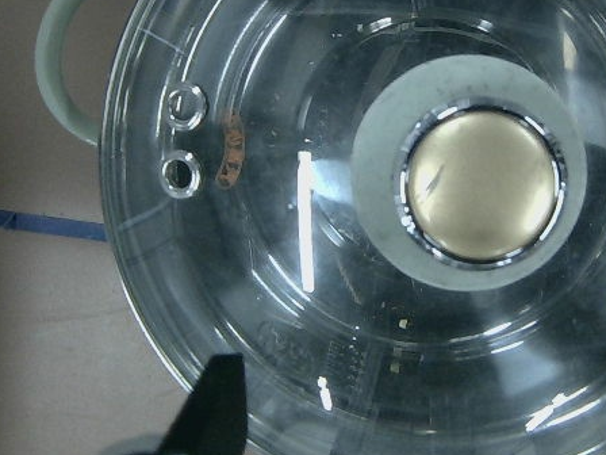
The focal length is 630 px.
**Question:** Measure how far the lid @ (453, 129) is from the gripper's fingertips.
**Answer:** Looks like 6 cm.

